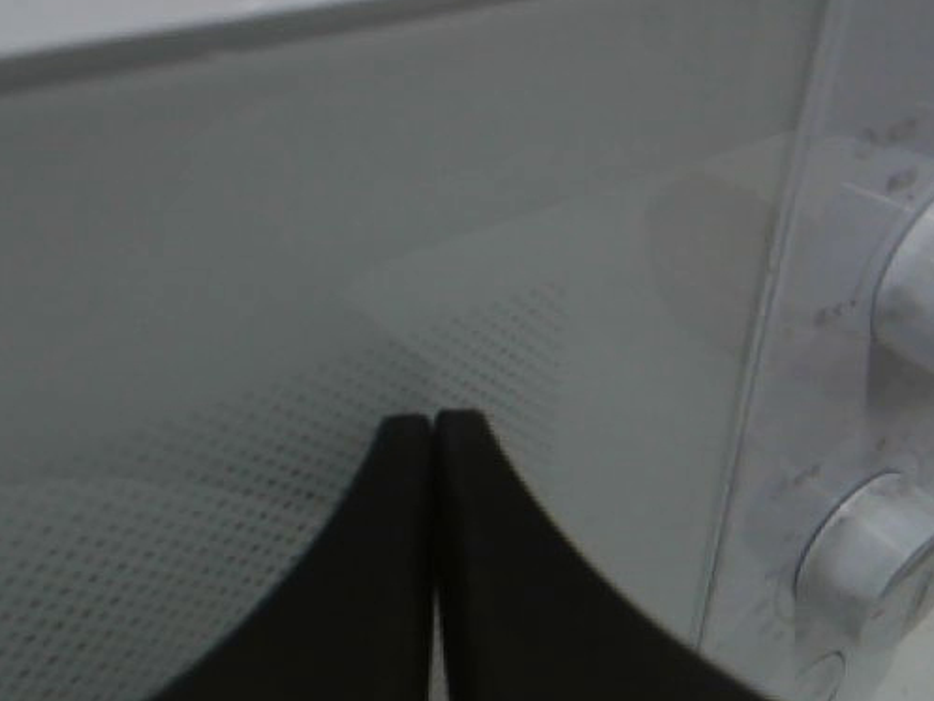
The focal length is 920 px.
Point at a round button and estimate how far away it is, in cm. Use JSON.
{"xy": [882, 560], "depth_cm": 18.3}
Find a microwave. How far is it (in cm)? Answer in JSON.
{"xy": [628, 170], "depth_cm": 12.5}
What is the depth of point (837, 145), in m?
0.145
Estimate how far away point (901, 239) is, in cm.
16.4
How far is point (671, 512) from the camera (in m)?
0.169
